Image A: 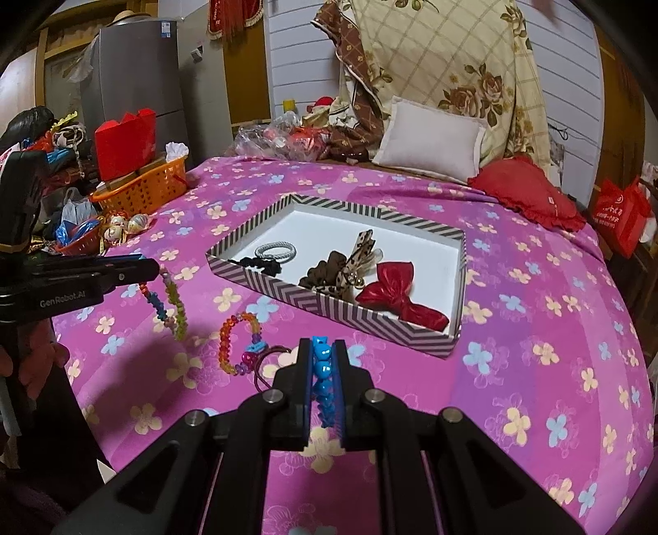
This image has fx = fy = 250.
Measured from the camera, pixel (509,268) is 32.7 cm away.
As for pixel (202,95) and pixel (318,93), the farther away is pixel (202,95).
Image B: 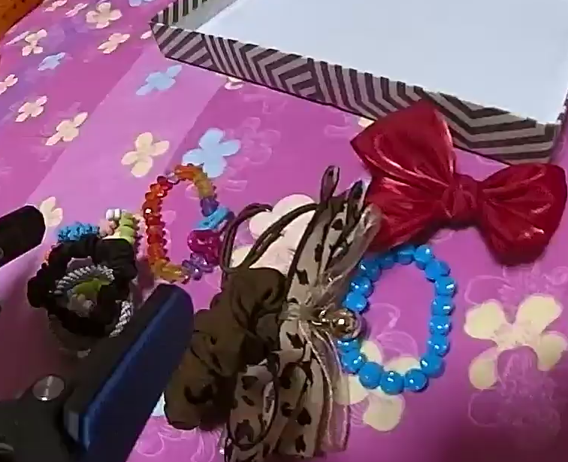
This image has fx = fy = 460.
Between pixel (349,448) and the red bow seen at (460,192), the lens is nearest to pixel (349,448).
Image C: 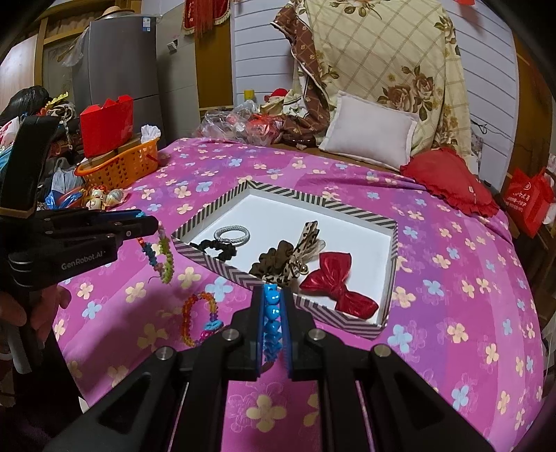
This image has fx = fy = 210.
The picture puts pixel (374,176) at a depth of 51.7 cm.
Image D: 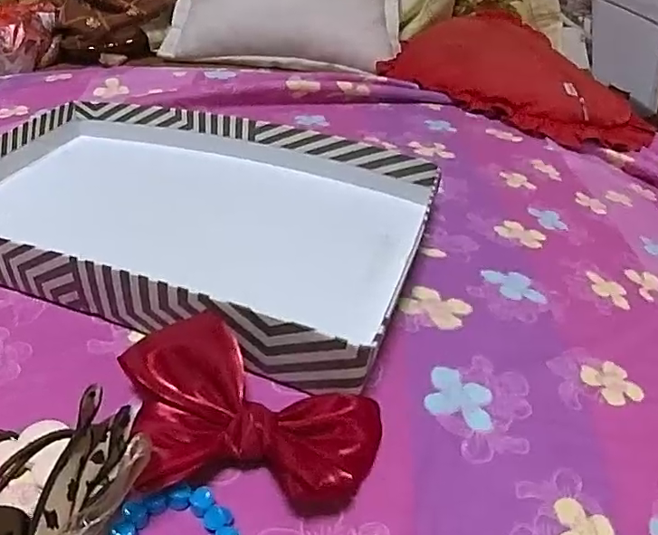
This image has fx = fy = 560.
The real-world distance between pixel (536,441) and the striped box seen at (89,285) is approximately 22.7 cm.
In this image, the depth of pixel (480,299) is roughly 33.1 cm.
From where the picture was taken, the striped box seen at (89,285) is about 25.1 cm away.
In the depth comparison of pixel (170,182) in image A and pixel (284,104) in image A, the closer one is pixel (170,182) in image A.
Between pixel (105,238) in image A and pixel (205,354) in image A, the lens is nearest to pixel (205,354) in image A.
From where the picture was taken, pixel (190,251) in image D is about 32.6 cm away.
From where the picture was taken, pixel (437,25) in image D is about 87.7 cm away.
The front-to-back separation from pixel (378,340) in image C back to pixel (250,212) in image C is 21.2 cm.
